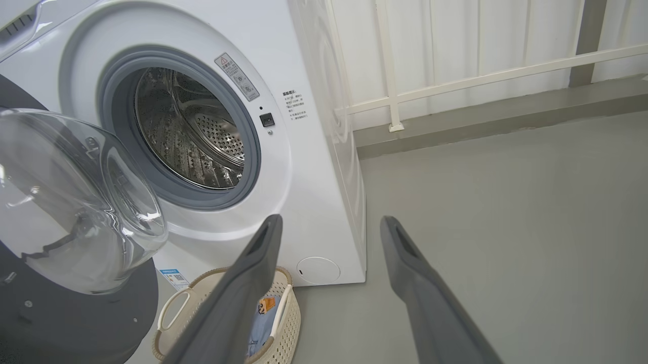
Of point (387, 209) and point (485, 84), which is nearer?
point (387, 209)

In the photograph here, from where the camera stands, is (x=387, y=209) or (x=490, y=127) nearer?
(x=387, y=209)

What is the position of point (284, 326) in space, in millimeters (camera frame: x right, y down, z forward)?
(-72, 273, 464)

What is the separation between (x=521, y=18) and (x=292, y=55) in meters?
1.140

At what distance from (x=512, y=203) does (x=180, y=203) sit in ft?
2.891

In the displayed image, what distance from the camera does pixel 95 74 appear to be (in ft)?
1.390

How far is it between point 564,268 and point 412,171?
572 mm

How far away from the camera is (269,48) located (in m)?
0.353

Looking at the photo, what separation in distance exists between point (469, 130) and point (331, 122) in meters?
0.870

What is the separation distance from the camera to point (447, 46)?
3.408 ft

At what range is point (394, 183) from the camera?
3.173ft

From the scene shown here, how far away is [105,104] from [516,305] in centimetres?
88.0

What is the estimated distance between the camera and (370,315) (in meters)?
0.546

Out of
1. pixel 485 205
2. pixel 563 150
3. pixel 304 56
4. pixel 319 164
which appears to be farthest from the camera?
pixel 563 150

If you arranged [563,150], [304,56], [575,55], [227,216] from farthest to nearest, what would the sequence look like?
[575,55] → [563,150] → [227,216] → [304,56]

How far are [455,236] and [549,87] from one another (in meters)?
1.009

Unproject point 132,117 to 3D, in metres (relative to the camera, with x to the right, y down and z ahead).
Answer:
(-0.407, -0.138, 0.523)

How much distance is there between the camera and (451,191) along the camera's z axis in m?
0.830

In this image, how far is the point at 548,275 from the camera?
19.89 inches

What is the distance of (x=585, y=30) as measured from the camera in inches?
36.46

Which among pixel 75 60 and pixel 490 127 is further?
pixel 490 127

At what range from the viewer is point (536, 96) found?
3.638 feet

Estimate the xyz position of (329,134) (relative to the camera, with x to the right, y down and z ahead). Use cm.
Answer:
(1.2, -8.3, 43.8)
